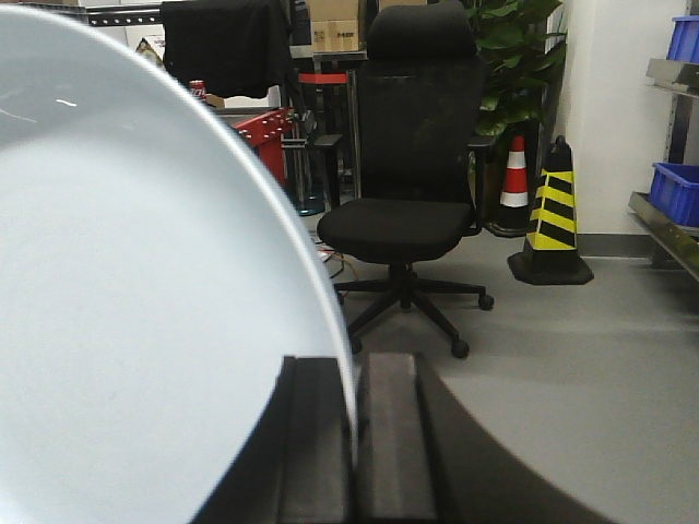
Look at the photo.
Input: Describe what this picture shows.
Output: A large, smooth, pale blue-white round object fills the left side close to the camera, with dark gripper fingers at the bottom, and behind it are a black office chair, two traffic cones, a leafy plant and shelves with blue bins on a grey floor.
Input: Is point [425, 86] located more distant from the camera compared to the pale blue-white plate at pixel [142, 273]?
Output: Yes.
Input: How far does point [376, 191] lie from the point of view of this shot, in meters? Number only.
Output: 2.216
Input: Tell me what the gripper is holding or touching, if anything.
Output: It appears to be holding a pale, smooth, round object that looks like a plate.
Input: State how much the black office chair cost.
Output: Can't tell its price from the photo.
Input: distance from camera to point [457, 321], in meters? Number only.
Output: 2.180
